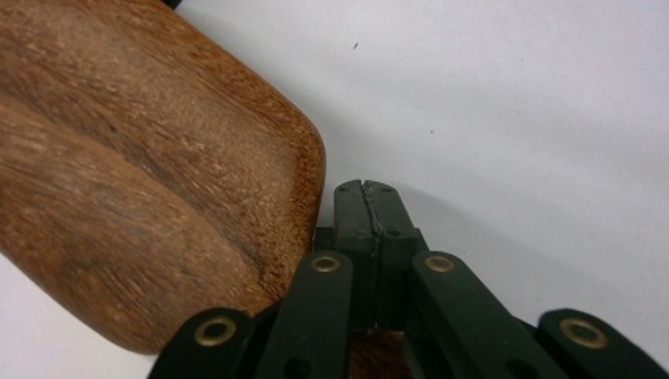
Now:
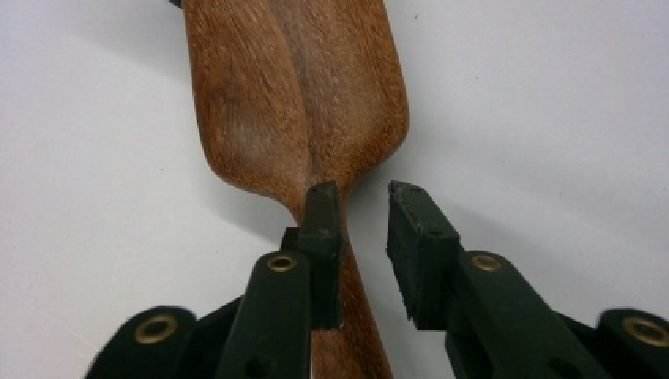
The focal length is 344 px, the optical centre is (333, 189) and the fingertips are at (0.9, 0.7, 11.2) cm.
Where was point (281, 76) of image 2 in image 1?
[131, 190]
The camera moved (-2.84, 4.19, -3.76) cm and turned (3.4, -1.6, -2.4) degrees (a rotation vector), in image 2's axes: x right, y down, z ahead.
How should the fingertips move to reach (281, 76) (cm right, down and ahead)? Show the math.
Match in image 1: (131, 190)
Lens distortion: small
With the camera's turn undone = (131, 190) rotated by (-3.4, 1.6, 2.4) degrees = (143, 202)
Disparity in x = 143 − 281 = -138 px
Pixels from centre = 143 − 333 = -190 px
Depth = (focal length × move right − pixels from centre × move ahead) / disparity = (344 × (-2.84) − (-190) × (-3.76)) / (-138) = (-976.96 − 714.4) / (-138) = -1691.36 / (-138) = 12.3 cm
Right of the camera = (x − centre x) × depth / focal length = (281 − 333) × 12.3 / 344 = -1.9 cm
Down from the camera = (y − centre y) × depth / focal length = (76 − 189) × 12.3 / 344 = -4.0 cm
Offset = (right, down, depth) − fingertips = (-1.9, -4.0, 12.3) − (0.9, 0.7, 11.2) = (-2.8, -4.7, 1.1) cm
Would the fingertips close on that exact spot? no
